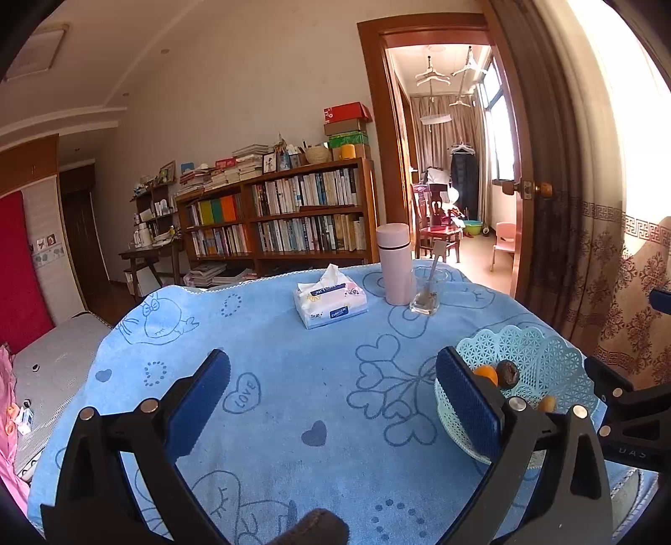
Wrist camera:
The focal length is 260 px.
If the basket @ 541,356 gets towed away from the middle of the image, which side goes first, left or right?
=> right
Reading the objects left to right like words in a sentence, does the passion fruit @ 508,372 come before or after the tissue pack?
=> after
After applying np.flipud to the image, which would appear higher, the passion fruit @ 508,372 or the pink thermos?
=> the passion fruit
If the pink thermos were put where the passion fruit @ 508,372 is and the passion fruit @ 508,372 where the pink thermos is, would the passion fruit @ 508,372 be moving toward the camera?
=> no
To push the tissue pack away from the passion fruit @ 508,372, should I put my hand on the left or right side of the tissue pack, as seen from the camera?
=> right
Which fits the blank to make this false, farther from or closer to: 'the tissue pack is ___ the camera than the passion fruit @ 508,372'?
=> closer to
